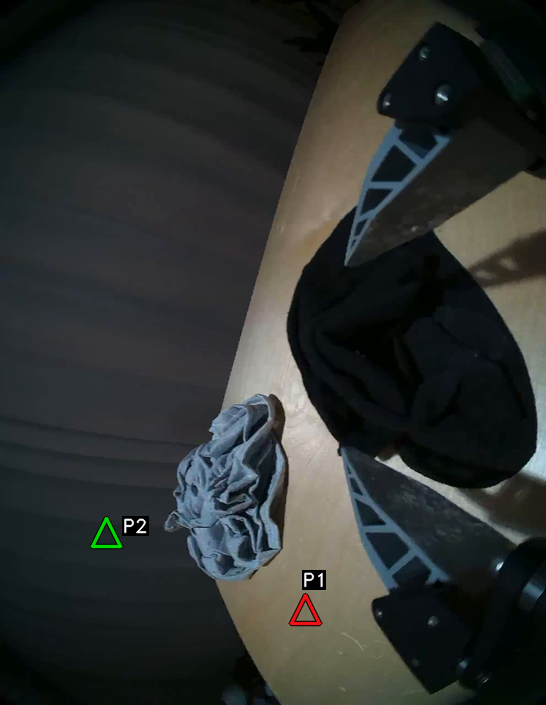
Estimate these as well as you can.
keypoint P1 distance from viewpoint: 18 centimetres
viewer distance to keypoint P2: 87 centimetres
